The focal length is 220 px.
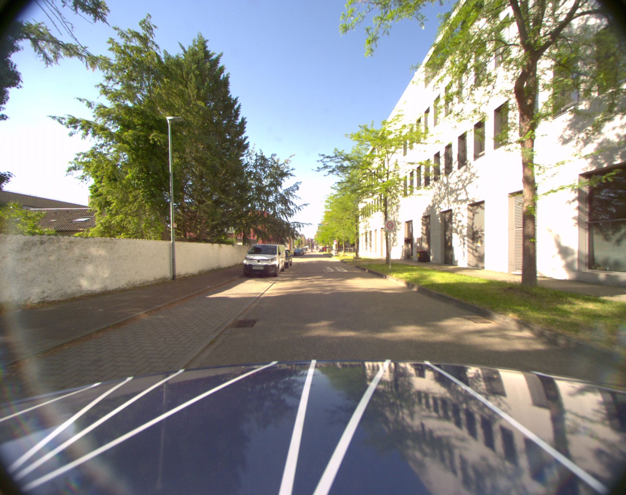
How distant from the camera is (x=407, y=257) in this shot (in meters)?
24.5

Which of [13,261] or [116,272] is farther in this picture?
[116,272]

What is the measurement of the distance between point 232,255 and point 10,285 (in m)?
12.5

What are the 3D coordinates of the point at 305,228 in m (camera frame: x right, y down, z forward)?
(-0.97, -2.33, 23.93)

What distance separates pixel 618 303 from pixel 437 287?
163 inches

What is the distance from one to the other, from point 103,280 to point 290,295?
5791mm

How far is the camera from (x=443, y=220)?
17.6 meters

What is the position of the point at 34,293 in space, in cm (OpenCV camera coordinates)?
(-684, 106, 538)

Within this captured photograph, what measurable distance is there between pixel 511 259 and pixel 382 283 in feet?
24.4

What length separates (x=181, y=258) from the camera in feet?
34.9

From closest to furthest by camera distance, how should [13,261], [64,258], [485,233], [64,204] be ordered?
[13,261]
[64,258]
[485,233]
[64,204]

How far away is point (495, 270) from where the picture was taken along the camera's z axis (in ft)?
40.9

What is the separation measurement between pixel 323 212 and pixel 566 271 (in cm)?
3332

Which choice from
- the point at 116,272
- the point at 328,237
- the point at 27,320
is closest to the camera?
the point at 27,320

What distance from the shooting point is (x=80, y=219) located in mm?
22273

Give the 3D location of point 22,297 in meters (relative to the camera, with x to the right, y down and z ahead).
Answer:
(-6.89, 1.13, 5.20)

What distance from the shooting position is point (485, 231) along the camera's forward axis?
13.5 metres

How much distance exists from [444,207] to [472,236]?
345 centimetres

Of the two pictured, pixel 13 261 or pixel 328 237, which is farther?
pixel 328 237

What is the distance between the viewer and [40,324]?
4.43 meters

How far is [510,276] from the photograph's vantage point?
10.9 metres

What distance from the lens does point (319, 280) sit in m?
11.1

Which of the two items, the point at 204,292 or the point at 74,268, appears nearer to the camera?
the point at 74,268
